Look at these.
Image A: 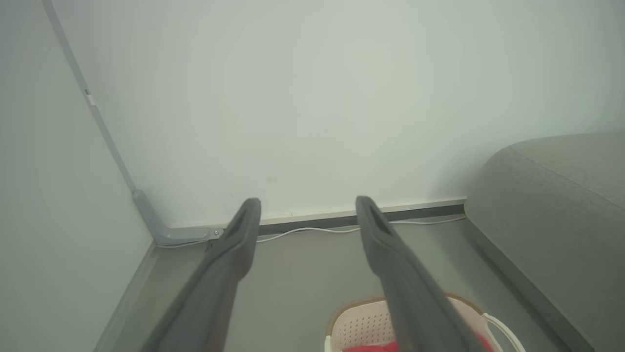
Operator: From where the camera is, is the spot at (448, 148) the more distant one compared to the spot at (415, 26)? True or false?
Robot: true
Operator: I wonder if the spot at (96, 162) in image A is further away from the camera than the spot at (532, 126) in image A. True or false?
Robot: false
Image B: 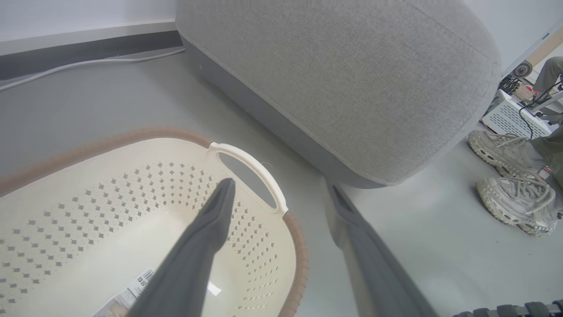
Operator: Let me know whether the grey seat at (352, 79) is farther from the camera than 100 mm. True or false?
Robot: true
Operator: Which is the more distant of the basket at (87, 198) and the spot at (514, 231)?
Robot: spot at (514, 231)
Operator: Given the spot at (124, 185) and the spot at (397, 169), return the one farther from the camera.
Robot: spot at (397, 169)
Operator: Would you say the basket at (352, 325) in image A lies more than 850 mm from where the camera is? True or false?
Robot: false
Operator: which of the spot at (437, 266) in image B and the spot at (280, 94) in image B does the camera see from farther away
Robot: spot at (437, 266) in image B
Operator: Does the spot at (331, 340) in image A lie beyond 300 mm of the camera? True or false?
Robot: true
